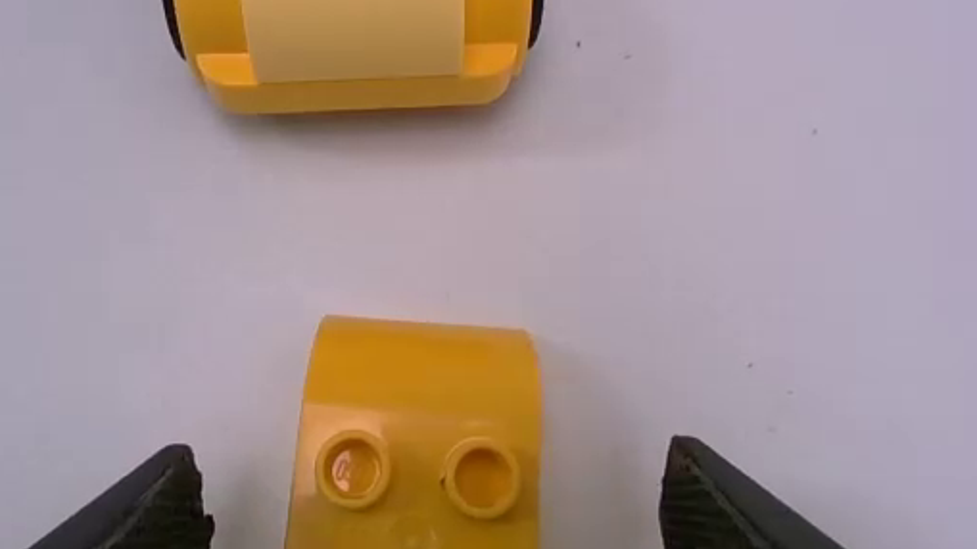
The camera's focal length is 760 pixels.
Q: how far are the fingertips from the curved yellow four-stud brick at pixel (413,544)?
0.7 cm
